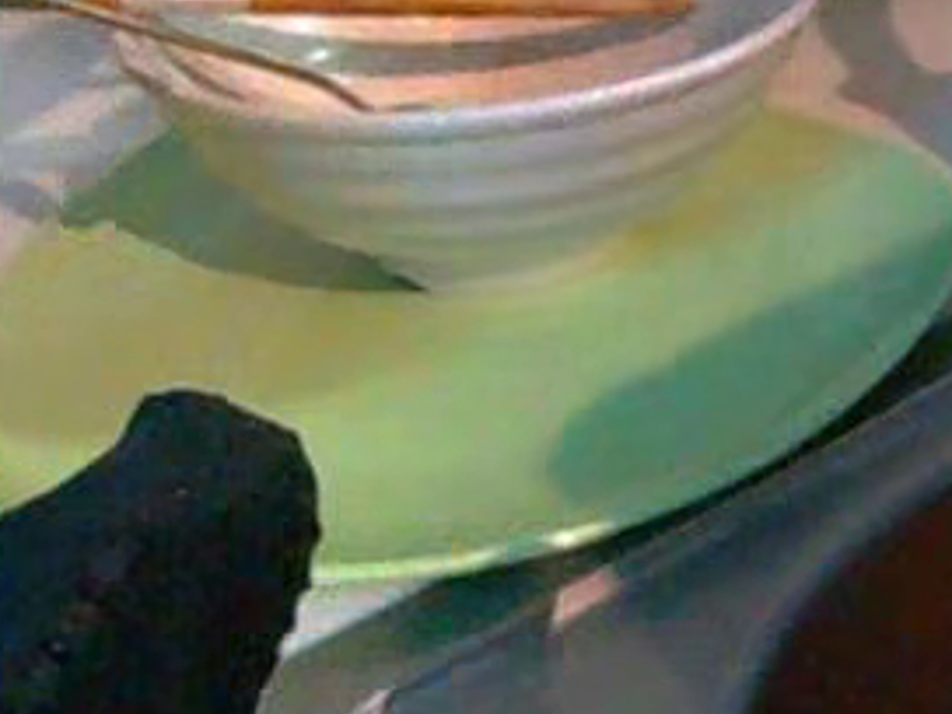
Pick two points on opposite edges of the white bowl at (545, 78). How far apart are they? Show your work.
Actual size ≈ 12.7 cm
Edges: (173, 120), (789, 52)
Apparent size = √((789 - 173)² + (120 - 52)²) = 620 px
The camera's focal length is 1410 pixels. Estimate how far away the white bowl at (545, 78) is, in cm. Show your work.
Depth = focal length × actual size / apparent size = 1410 × 12.7 / 620 = 28.9 cm
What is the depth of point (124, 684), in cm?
7.4
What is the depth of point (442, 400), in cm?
29.7
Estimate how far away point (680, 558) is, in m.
0.254
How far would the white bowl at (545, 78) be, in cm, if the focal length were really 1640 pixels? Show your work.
Depth = focal length × actual size / apparent size = 1640 × 12.7 / 620 = 33.6 cm
